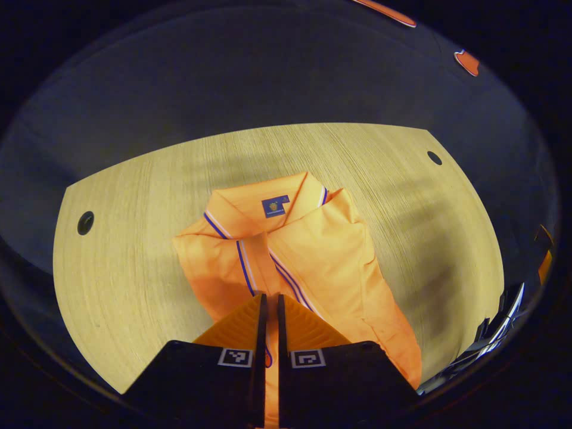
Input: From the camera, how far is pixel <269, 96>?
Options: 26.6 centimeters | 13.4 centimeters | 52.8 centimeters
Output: 26.6 centimeters
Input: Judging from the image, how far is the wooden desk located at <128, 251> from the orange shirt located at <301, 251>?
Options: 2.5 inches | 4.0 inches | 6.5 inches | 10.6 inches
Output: 10.6 inches
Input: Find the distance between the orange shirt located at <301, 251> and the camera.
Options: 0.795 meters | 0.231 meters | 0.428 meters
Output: 0.231 meters
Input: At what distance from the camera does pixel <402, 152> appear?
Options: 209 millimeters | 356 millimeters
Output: 356 millimeters
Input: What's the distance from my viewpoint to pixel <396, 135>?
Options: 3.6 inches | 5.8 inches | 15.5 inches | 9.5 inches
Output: 15.5 inches
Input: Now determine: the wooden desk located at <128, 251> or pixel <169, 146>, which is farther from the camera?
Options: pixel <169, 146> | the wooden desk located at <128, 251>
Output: pixel <169, 146>
